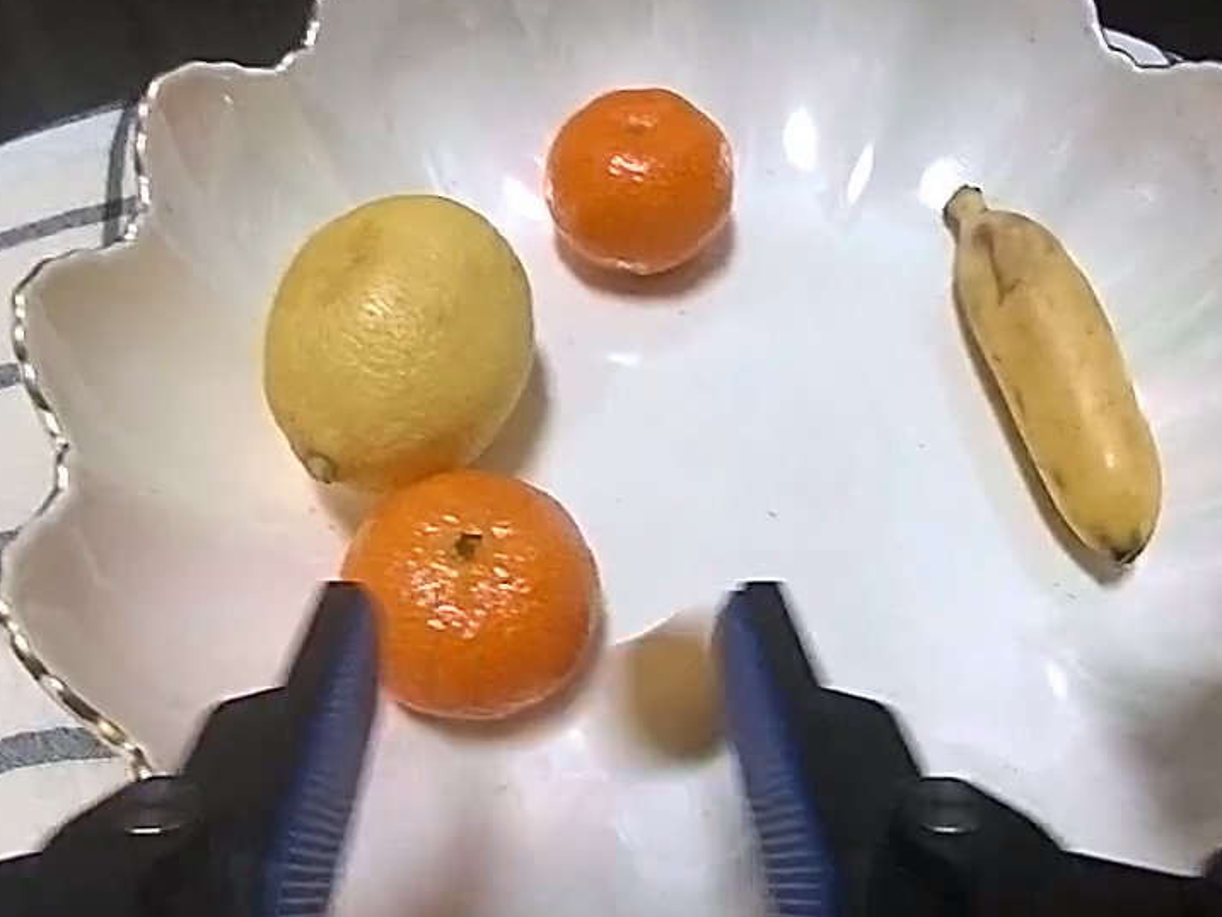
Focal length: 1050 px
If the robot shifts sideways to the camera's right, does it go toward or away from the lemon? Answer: away from
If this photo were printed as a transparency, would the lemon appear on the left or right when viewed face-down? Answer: right
